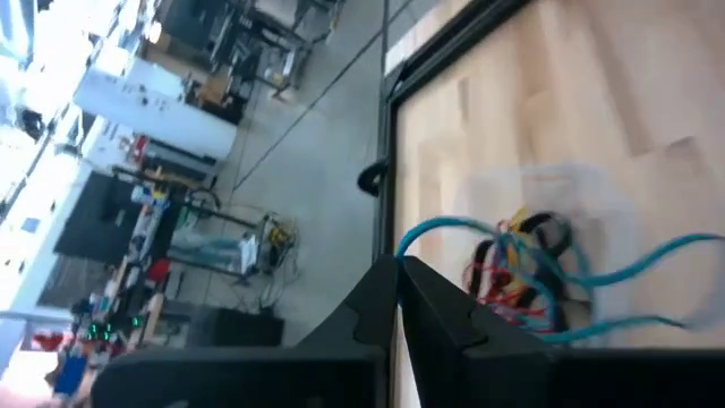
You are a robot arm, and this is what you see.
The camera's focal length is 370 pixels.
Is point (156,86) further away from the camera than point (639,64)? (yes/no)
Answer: yes
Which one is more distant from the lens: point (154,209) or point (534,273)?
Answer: point (154,209)
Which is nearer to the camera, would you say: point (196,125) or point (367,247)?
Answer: point (367,247)
